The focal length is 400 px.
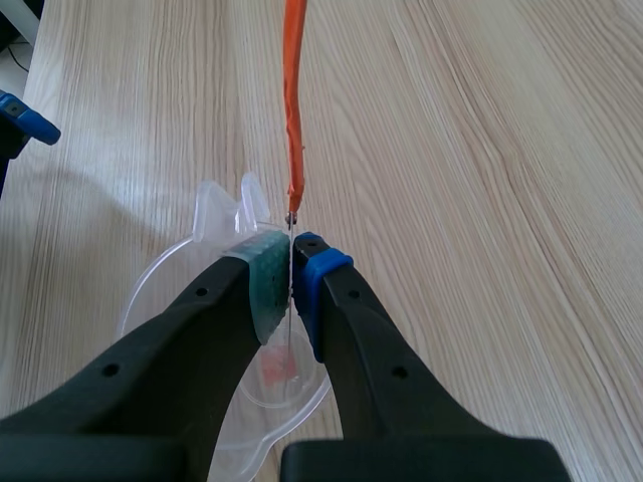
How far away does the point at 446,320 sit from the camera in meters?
0.234

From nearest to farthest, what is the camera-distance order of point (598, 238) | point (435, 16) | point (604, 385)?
1. point (604, 385)
2. point (598, 238)
3. point (435, 16)

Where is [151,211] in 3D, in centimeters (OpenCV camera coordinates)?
(-13.3, -2.1, 29.4)

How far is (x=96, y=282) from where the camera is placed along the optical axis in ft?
0.895

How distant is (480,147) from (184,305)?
0.856ft

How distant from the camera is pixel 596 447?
0.648ft

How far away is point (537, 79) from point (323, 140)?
6.92 inches

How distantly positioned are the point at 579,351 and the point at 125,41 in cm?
46.3

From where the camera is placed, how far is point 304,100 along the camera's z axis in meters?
0.325

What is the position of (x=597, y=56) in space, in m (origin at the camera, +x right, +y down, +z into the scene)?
(0.216, -0.146, 0.310)

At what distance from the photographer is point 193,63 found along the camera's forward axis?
36.1 cm

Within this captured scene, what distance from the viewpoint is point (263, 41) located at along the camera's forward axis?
14.29 inches

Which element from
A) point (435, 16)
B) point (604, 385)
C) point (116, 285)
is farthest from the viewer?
point (435, 16)

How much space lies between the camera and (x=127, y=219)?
293 mm

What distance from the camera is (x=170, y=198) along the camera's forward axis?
29.7 centimetres

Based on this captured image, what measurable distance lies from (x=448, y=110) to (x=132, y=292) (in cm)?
26.7

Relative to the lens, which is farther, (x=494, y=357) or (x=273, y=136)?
(x=273, y=136)

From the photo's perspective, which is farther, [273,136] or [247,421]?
[273,136]

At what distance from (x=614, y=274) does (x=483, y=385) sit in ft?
0.350

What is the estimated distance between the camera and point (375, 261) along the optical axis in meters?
0.256

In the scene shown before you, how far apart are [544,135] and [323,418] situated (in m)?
0.247

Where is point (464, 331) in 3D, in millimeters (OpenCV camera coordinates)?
(80, 55, 230)
